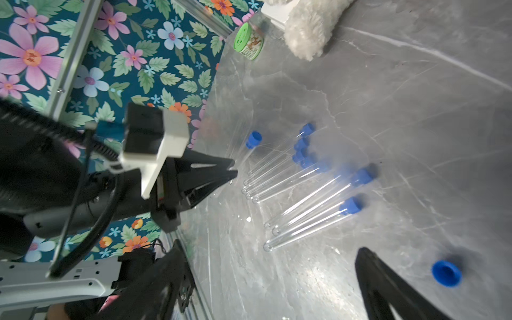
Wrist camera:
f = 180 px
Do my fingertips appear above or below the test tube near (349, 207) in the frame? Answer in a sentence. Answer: In the frame, the fingertips are below the test tube near (349, 207).
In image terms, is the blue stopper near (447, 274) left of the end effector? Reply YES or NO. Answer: NO.
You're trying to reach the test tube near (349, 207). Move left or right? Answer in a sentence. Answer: To bring the tool in line with the test tube near (349, 207), nudge it right.
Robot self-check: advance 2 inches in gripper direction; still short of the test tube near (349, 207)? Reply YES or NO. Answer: YES.
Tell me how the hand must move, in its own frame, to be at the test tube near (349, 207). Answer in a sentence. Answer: It's 3.6 inches to the right, 1.8 inches down and 3.5 inches forward.
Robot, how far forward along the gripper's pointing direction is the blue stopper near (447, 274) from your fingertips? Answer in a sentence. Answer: The approach depth from the fingertips to the blue stopper near (447, 274) is about 0.8 inches.
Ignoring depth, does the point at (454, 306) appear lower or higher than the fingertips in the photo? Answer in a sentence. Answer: The point at (454, 306) is lower in the photo.
